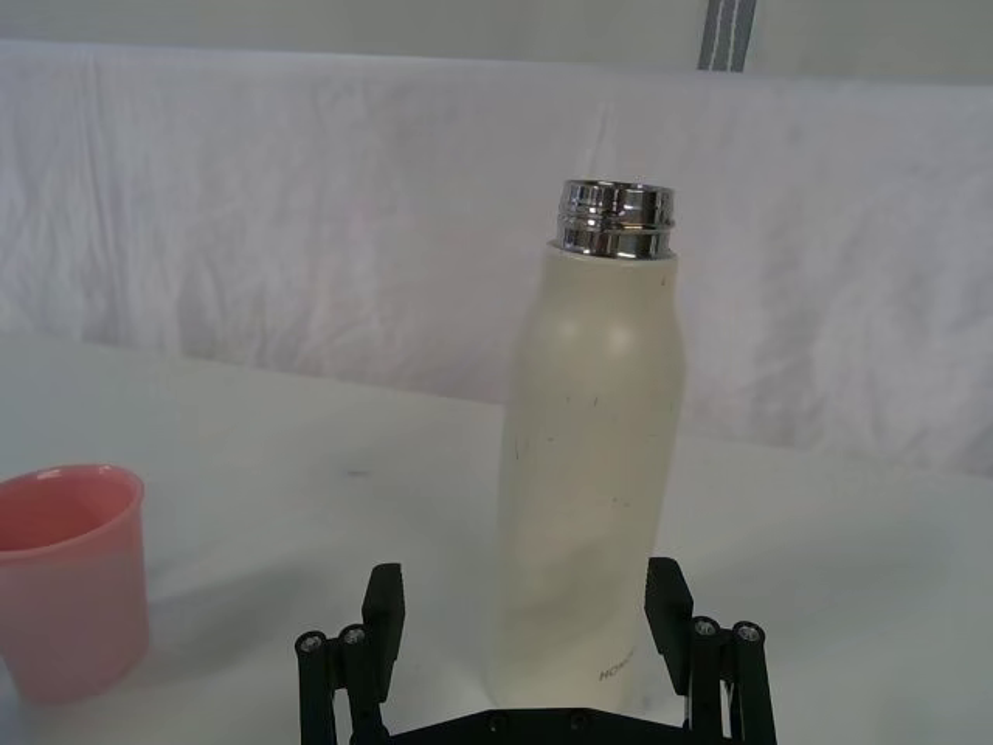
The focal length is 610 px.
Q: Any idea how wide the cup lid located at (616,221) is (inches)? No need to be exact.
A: 1 inch
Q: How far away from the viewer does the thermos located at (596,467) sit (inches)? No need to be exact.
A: 9 inches
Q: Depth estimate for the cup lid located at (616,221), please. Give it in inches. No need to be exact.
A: 8 inches
